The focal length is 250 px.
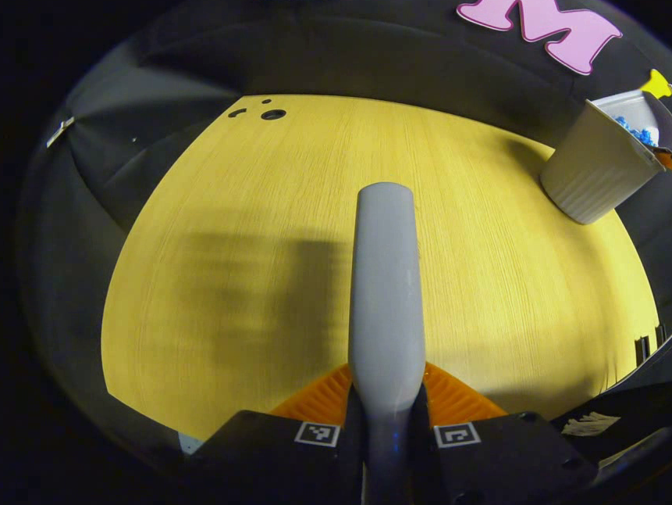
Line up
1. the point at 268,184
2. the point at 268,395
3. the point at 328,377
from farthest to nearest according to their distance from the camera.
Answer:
the point at 268,184
the point at 268,395
the point at 328,377

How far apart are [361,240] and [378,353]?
6.4cm

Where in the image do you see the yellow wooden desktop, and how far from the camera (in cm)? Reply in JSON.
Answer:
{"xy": [242, 276], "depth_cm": 22.1}

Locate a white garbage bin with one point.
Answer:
[597, 168]

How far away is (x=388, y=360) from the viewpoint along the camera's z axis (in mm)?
97

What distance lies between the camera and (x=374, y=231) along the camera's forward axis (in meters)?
0.128

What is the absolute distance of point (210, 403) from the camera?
0.157m

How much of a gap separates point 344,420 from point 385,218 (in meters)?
0.113

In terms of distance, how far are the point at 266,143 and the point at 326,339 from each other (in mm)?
305

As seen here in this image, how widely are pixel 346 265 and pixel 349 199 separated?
8.9 centimetres

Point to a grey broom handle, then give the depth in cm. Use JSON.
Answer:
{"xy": [385, 291], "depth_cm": 11.1}

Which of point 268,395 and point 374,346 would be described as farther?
point 268,395

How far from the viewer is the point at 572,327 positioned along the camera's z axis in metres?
0.178

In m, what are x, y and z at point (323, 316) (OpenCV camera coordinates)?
(-0.012, 0.060, 0.200)

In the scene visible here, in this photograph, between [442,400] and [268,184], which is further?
[268,184]

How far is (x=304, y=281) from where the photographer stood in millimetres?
218

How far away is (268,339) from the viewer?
19.1 cm

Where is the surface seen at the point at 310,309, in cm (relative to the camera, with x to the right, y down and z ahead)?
(-2.3, 5.4, 20.3)

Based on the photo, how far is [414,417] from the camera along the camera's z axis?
8.0cm

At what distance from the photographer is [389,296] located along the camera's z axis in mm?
109
